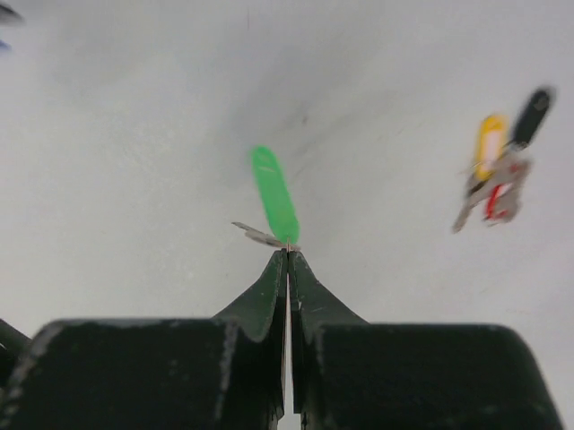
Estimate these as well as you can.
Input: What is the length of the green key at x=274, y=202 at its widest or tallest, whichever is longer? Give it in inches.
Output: About 3.0 inches, I think.
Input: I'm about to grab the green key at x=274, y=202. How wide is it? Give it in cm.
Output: Probably around 1.9 centimeters.
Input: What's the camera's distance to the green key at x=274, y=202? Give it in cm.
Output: Roughly 25.1 centimeters from the viewpoint.
